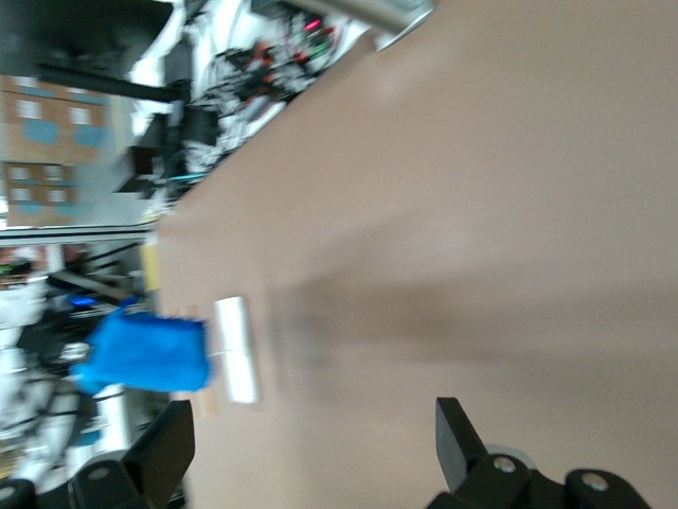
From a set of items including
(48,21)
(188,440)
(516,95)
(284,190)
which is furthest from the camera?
(48,21)

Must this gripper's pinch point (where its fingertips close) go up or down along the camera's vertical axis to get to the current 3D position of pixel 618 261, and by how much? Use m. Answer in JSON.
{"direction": "up", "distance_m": 0.055}

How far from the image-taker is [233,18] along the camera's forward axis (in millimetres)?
843

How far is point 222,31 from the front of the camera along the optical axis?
887 mm

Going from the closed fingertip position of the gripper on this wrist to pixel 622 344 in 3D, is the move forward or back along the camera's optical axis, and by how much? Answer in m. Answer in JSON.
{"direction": "forward", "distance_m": 0.202}

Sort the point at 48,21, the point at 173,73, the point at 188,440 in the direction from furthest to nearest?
the point at 173,73 → the point at 48,21 → the point at 188,440

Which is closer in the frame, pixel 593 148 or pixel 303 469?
pixel 593 148

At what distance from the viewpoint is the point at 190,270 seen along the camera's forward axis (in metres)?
1.14

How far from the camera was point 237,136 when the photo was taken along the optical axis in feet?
2.89

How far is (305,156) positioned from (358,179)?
0.14 m

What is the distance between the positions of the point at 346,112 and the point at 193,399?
95.4cm

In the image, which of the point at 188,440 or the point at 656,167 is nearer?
the point at 188,440

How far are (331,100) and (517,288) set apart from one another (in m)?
0.40

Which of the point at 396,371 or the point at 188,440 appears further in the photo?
the point at 396,371

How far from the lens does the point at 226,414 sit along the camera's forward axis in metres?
1.01

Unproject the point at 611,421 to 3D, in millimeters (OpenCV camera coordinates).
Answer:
(250, 153, 375)

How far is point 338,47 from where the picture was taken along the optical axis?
0.62 meters

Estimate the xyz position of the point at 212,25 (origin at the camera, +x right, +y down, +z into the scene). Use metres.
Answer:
(-0.293, -0.521, 0.921)

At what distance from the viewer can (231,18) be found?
0.85 m

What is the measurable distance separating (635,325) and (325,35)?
56.0 centimetres

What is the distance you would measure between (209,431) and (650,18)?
118.9 centimetres

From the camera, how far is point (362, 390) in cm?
62.7

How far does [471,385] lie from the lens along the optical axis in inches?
19.09

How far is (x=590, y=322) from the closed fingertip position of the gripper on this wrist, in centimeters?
33.1

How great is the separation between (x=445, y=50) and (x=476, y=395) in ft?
1.34

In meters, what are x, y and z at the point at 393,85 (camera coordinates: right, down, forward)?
(0.069, -0.227, 0.543)

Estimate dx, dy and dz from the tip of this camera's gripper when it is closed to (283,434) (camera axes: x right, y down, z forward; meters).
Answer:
(-0.105, 0.295, 0.650)
